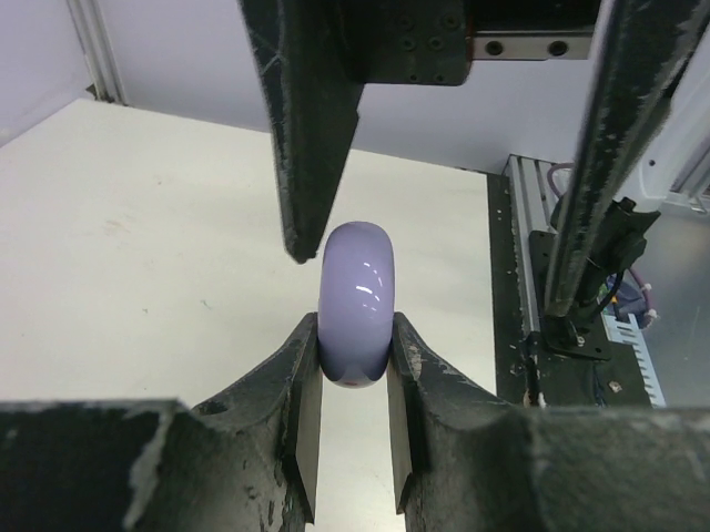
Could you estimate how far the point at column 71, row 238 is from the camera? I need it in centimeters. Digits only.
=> 49.8
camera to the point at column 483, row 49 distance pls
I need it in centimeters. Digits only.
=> 14.6
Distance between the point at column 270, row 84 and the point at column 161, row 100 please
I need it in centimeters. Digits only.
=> 79.2
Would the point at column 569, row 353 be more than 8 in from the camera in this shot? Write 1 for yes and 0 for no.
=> 1
